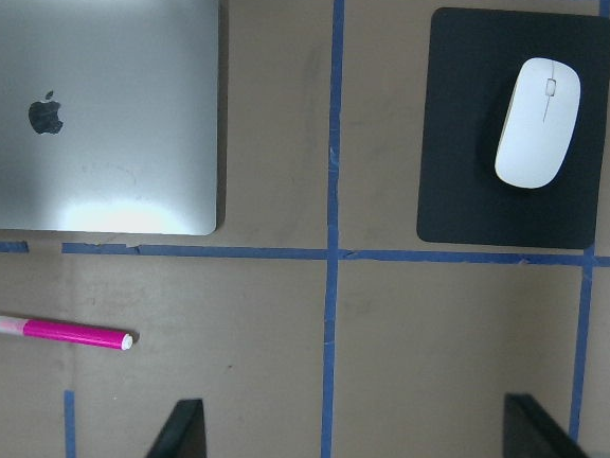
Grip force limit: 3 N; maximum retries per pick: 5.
**Question:** Estimate how far from the lens the spot near (91, 115) is. I need it in centimeters. Return JSON.
**Answer:** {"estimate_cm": 44.2}

**Question:** What's the distance from my viewpoint to the surface at (332, 262) (centimeters)? Return JSON.
**Answer:** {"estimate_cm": 45.7}

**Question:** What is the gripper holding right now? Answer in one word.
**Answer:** Nothing

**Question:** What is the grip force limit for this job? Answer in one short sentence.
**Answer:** The grip force limit is 3 N.

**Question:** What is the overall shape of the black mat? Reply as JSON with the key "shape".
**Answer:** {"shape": "rectangle"}

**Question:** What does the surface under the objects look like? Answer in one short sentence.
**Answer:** It is a plain brownish-grey surface marked with strips of blue tape.

**Question:** How far is the pen near (59, 331) from where the picture was taken (centimeters)? Return JSON.
**Answer:** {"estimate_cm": 45.8}

